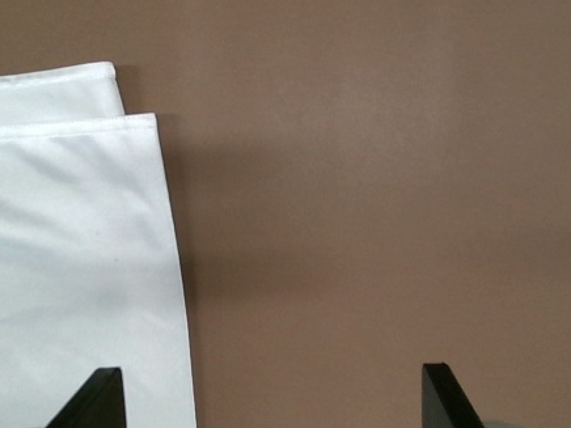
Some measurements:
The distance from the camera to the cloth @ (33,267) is 14.7 inches.
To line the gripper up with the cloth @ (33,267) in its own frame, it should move 7.5 inches left and 0.9 inches down.
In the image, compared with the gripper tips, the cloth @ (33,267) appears higher.
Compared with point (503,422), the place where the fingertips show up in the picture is higher.
